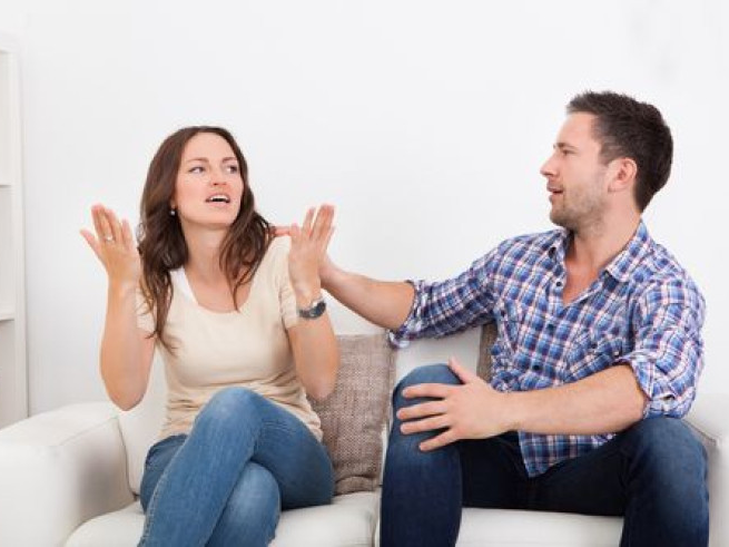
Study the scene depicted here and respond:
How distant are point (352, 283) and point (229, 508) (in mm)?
646

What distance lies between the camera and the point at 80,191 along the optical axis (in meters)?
2.66

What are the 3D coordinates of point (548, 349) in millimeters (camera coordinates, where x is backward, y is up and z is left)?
(-1882, -157, -380)

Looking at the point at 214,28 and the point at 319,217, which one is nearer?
the point at 319,217

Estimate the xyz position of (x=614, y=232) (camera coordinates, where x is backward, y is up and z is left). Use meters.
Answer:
(-1.91, 0.09, -0.53)

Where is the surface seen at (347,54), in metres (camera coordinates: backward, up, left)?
(-2.48, 0.60, 0.05)

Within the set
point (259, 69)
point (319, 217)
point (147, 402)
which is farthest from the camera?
point (259, 69)

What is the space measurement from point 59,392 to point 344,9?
141 centimetres

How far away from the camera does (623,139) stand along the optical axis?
6.30 ft

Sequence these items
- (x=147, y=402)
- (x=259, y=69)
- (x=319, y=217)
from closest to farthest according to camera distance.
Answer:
(x=319, y=217) → (x=147, y=402) → (x=259, y=69)

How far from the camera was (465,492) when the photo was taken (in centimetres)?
179

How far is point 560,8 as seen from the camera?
2.38 meters

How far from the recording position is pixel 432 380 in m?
1.63

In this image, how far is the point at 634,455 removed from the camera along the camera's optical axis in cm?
152

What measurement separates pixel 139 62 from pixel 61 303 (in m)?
0.74

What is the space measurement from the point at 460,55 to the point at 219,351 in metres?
1.08

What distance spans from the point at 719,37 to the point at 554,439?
3.97 ft

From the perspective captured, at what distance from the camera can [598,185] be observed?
6.26 feet

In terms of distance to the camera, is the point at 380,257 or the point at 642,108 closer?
the point at 642,108

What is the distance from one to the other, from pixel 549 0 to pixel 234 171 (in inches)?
39.6

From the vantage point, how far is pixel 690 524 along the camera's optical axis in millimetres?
1419

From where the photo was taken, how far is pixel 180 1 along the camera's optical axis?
2.57 meters

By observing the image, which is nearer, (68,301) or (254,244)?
(254,244)
